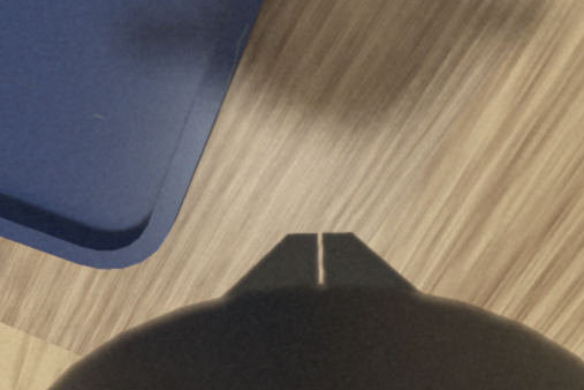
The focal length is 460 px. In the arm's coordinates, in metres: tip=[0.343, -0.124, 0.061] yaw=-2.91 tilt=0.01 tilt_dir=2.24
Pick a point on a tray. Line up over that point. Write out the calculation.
Tray: at (44, 31)
Where the gripper would land: (317, 165)
Offset right in the image ≈ -0.079 m
Offset up in the image ≈ 0.046 m
Image right, in the arm's axes = (cos(yaw), sin(yaw)) = (cos(-2.91), sin(-2.91)) = (-0.973, -0.230)
Image up, in the arm's axes = (-sin(yaw), cos(yaw)) = (0.230, -0.973)
Move = offset right × image right + offset up × image up = -0.079 × (-0.973, -0.230) + 0.046 × (0.230, -0.973) = (0.087, -0.027) m
Goal = tip + move = (0.343, -0.124) + (0.087, -0.027) = (0.430, -0.151) m
Length of the move = √(0.087² + (-0.027)²) = 0.091 m
Lined up before the move (within 0.02 m)? 0.091 ≥ 0.02, so no
